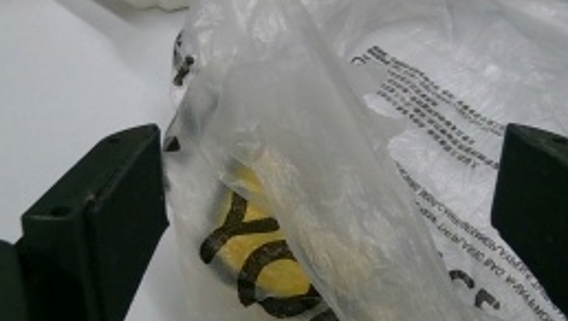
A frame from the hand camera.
If I'm looking through this camera, how far away is the point at (194, 225)?
A) 3.7 in
B) 16.4 in
C) 10.0 in
D) 6.1 in
D

please estimate depth for the point at (511, 93)
A) 9.2 in
B) 17.5 in
A

Which sits in front relative to the camera, the point at (78, 289) or the point at (531, 20)?
A) the point at (78, 289)
B) the point at (531, 20)
A

Pick the farther one: the point at (227, 172) or the point at (14, 89).
A) the point at (227, 172)
B) the point at (14, 89)
B

Between the point at (14, 89) and the point at (227, 172), how far is it?
A) 7.8 in
B) 2.9 in
C) 4.8 in
D) 12.6 in
A

Please determine how far apart the point at (78, 289) and the point at (542, 75) are.
A) 9.5 in
B) 6.7 in
A

